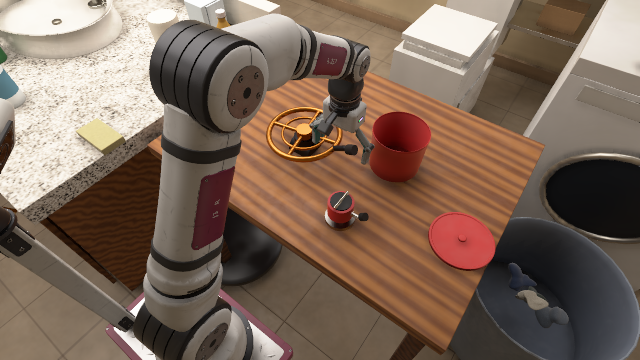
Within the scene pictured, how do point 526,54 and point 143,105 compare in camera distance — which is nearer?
point 143,105

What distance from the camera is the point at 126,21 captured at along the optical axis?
1.45 metres

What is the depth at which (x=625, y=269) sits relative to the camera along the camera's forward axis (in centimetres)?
156.8

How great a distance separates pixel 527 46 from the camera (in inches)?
98.15

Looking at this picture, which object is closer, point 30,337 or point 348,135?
point 348,135

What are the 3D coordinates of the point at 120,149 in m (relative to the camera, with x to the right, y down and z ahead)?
(-0.577, -0.088, 1.035)

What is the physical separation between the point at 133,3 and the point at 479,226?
5.336 feet

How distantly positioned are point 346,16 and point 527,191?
224.8 centimetres

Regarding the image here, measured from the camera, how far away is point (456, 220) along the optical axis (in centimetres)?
88.6

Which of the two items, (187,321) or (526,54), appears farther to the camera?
(526,54)

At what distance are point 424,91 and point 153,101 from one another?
126.9 cm

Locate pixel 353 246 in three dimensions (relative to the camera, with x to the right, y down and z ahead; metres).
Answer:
(0.080, 0.158, 0.851)

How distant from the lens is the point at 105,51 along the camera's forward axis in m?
1.32

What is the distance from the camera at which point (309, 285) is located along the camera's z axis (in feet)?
5.38

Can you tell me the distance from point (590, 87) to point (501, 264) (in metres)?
0.86

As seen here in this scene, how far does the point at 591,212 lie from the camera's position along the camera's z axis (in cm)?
147.8

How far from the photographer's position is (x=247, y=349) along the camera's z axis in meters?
0.69

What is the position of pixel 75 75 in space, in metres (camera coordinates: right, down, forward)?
(-0.840, -0.359, 1.228)

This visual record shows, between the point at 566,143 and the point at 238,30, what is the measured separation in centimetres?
142.0

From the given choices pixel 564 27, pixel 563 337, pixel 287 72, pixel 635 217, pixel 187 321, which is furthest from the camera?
pixel 564 27

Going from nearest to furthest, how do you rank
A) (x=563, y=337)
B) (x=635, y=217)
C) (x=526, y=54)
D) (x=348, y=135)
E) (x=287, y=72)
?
(x=287, y=72)
(x=348, y=135)
(x=635, y=217)
(x=563, y=337)
(x=526, y=54)

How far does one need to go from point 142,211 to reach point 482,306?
131.8 centimetres

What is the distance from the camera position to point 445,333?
2.392ft
